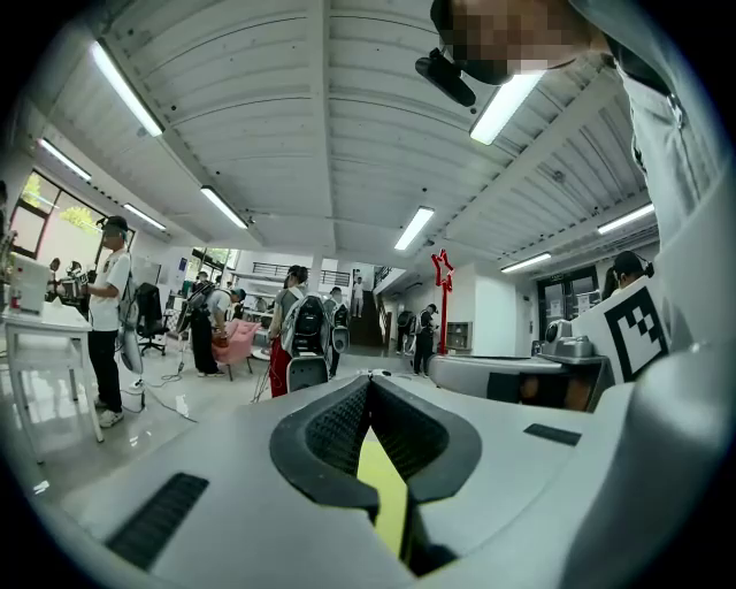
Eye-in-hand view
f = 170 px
What depth does the camera see the spot at pixel x=409, y=162 at, in meters? Estimated at 1.83 m.
I want to know how far the spot at pixel x=430, y=238 is from the spot at pixel x=253, y=180. Give it in meters. Straight line: 3.41 m.
Tell me how far into the scene the spot at pixel x=215, y=356 sits, measured from the camera. Give it in meters. About 2.20 m from the camera.
What's the z-distance of the spot at pixel x=222, y=394 from the camera, in meters? Somewhere near 1.72 m.
closest to cam between the spot at pixel x=430, y=238 and the spot at pixel x=320, y=249? The spot at pixel x=430, y=238.
In this image, which is closer: the spot at pixel x=253, y=180 or the spot at pixel x=248, y=158? The spot at pixel x=248, y=158.
If you stretched a string from the spot at pixel x=409, y=162 straight to the spot at pixel x=248, y=158, how long would it be, in meters? I'd say 2.13 m.
